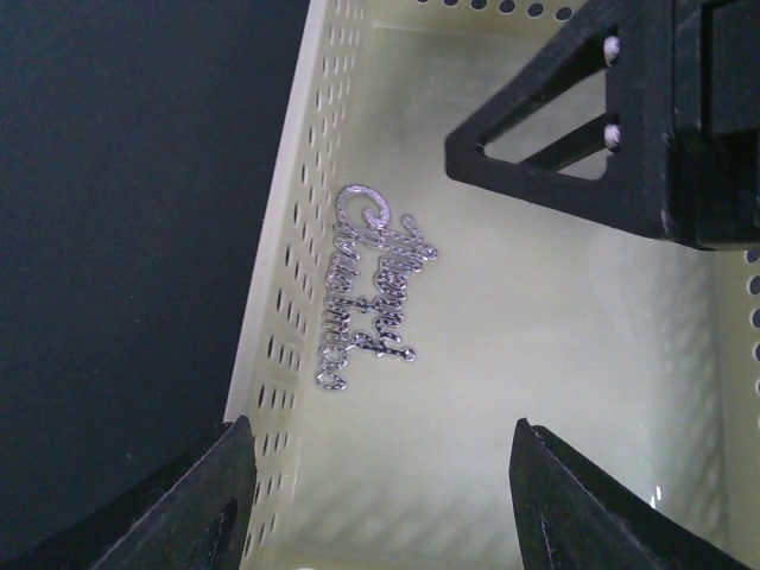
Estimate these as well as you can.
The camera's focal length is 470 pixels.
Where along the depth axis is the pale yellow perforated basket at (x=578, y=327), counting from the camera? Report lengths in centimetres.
about 21.5 cm
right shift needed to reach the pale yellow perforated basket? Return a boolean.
true
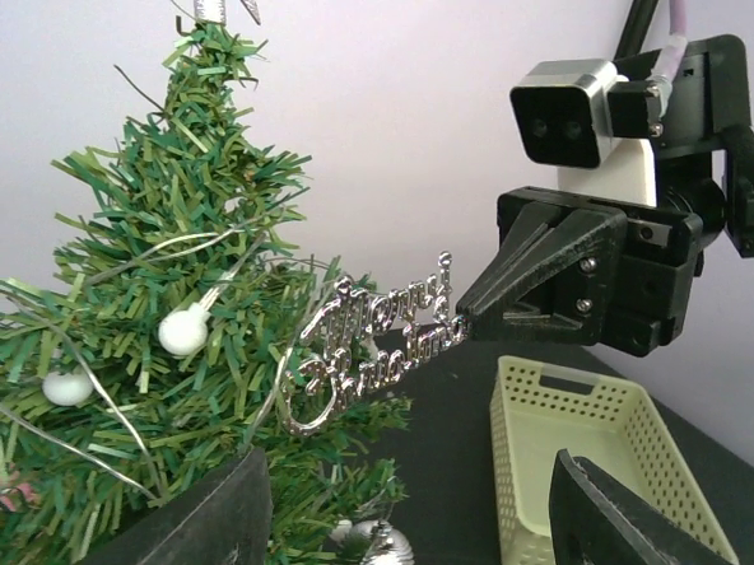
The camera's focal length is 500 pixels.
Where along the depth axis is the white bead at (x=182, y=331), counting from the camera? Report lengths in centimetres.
about 16.9 cm
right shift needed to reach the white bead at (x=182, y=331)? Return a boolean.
false
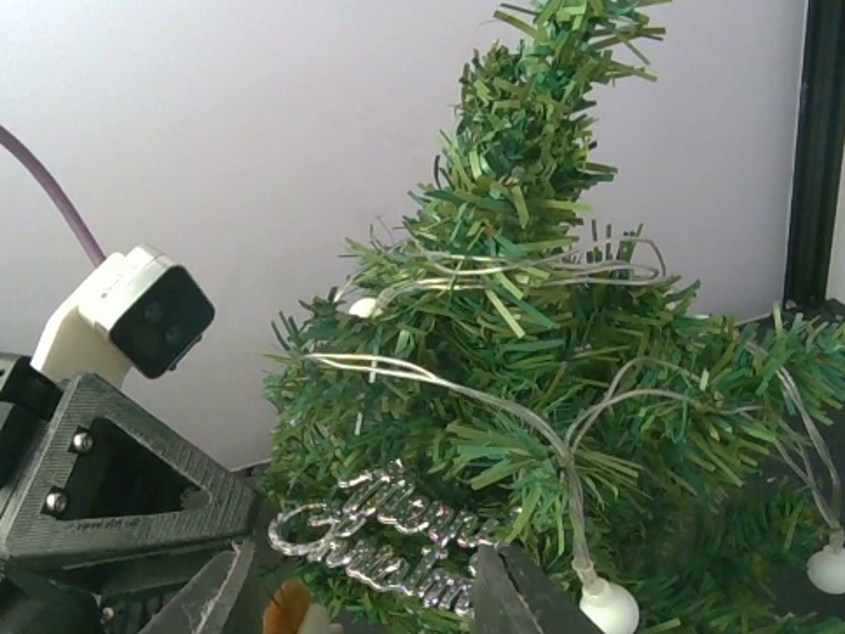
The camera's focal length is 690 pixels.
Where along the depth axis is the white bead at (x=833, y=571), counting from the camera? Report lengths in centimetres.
about 25.3 cm
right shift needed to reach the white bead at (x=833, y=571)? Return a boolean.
true
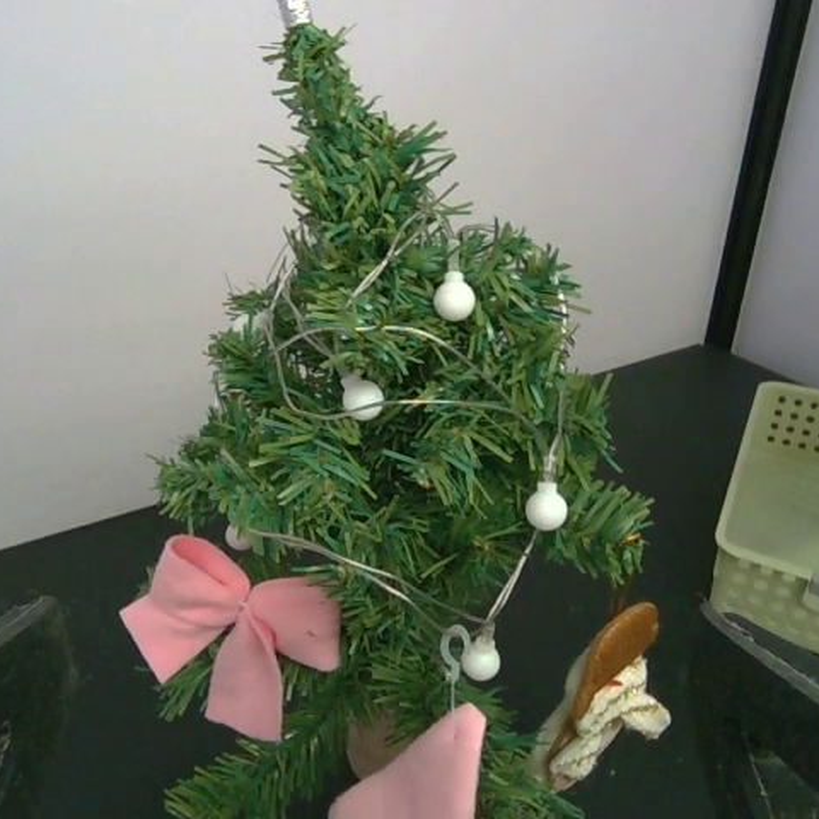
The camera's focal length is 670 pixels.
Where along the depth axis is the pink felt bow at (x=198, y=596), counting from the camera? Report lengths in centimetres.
about 31.0 cm
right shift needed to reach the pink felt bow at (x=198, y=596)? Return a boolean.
false
